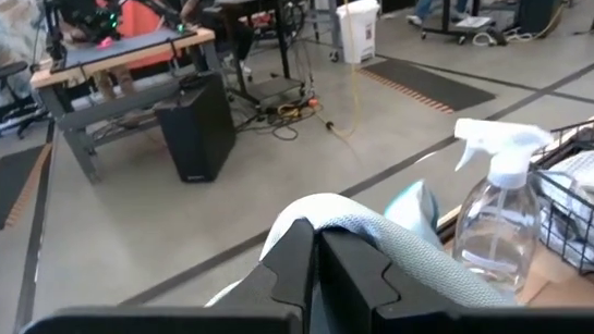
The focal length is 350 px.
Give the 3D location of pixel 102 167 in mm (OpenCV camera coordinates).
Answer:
(-1575, 0, 2791)

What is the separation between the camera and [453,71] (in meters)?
3.39

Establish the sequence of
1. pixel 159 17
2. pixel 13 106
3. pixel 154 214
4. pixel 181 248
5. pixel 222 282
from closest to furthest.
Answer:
pixel 222 282 < pixel 181 248 < pixel 154 214 < pixel 159 17 < pixel 13 106

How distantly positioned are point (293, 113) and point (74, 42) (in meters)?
1.93

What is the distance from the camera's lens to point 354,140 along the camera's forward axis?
8.433ft

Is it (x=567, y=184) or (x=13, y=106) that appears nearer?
(x=567, y=184)

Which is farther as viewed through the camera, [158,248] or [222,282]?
[158,248]

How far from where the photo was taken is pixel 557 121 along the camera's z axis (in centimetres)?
239.0

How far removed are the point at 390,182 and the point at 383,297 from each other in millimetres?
2114

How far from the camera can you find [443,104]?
2842mm

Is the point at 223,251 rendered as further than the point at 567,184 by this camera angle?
Yes

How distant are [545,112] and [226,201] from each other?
227.2 centimetres

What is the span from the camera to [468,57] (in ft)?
11.88

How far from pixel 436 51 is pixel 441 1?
3.852 ft

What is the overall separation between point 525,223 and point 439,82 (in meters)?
3.14

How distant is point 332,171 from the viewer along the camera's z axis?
2.29 meters

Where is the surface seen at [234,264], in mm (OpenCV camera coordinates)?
(-309, 486, 1731)

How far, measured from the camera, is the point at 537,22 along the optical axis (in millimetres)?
3720

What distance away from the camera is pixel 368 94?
321.8 centimetres

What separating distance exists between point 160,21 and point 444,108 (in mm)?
2491

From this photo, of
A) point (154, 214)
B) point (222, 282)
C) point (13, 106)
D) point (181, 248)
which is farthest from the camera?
point (13, 106)

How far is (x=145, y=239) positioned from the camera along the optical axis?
6.486 feet

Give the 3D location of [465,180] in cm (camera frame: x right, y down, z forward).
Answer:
(95.2, 7.5, 202.1)
